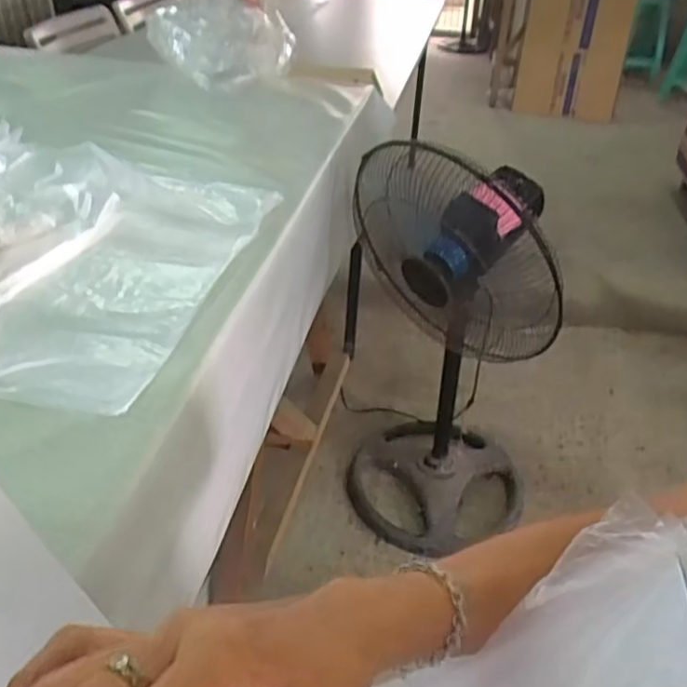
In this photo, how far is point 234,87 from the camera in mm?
1118

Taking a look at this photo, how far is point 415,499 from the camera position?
1.398m

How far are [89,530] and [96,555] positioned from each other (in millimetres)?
16

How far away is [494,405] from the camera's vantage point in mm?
1625

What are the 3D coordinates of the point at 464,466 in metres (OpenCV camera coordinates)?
(0.253, 0.258, 1.397)

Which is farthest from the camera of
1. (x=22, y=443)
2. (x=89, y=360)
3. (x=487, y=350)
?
(x=487, y=350)

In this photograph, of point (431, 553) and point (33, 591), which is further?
point (431, 553)

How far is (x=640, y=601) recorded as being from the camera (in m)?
0.270

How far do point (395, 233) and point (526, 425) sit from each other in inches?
30.58

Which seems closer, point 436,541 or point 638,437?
point 436,541

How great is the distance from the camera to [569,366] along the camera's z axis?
5.714 ft

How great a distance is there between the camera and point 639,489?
1468mm

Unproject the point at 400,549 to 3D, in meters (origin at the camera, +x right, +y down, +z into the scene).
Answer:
(0.114, 0.407, 1.329)

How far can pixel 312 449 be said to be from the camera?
1305mm

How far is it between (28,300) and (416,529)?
0.940 meters

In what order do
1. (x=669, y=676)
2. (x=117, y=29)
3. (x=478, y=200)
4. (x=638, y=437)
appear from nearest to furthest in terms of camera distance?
1. (x=669, y=676)
2. (x=478, y=200)
3. (x=638, y=437)
4. (x=117, y=29)

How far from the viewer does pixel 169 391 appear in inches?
21.04

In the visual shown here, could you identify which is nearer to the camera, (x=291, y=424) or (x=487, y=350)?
(x=487, y=350)

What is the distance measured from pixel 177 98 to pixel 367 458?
837 millimetres

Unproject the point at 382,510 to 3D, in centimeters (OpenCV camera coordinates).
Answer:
(8.2, 34.9, 140.4)

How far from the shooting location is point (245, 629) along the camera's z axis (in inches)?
8.96

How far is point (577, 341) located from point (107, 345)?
150.9 cm

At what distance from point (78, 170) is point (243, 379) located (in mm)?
321
